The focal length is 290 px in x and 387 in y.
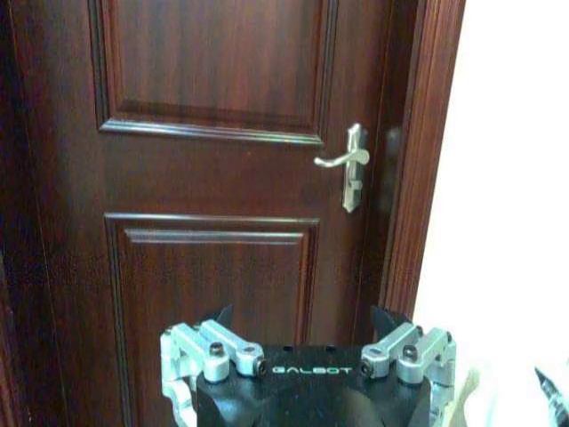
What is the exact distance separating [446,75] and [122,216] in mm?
682

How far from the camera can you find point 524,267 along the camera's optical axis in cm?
69.3

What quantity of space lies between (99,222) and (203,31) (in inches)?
14.58

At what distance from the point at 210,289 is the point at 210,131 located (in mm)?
276

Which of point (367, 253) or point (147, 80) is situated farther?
point (367, 253)

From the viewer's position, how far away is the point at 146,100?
58.1 cm

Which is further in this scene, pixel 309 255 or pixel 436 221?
pixel 309 255

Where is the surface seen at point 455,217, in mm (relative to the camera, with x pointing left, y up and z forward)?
(-362, -4, 633)

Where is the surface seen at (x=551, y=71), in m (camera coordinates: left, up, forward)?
(-0.535, 0.219, 0.597)

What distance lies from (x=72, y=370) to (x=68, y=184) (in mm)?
336

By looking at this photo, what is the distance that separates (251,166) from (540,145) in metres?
0.628

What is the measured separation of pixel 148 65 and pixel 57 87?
169 millimetres

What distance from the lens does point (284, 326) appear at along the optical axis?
2.441 ft

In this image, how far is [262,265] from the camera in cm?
69.6

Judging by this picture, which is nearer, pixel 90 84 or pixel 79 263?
pixel 90 84

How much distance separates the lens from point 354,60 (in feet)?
2.052

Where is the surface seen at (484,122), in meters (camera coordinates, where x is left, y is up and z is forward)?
(-0.399, 0.143, 0.596)

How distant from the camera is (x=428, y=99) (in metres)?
0.544

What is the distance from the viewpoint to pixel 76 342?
0.664 m

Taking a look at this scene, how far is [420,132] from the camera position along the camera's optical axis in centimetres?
55.6

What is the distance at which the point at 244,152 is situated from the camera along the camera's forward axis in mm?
632
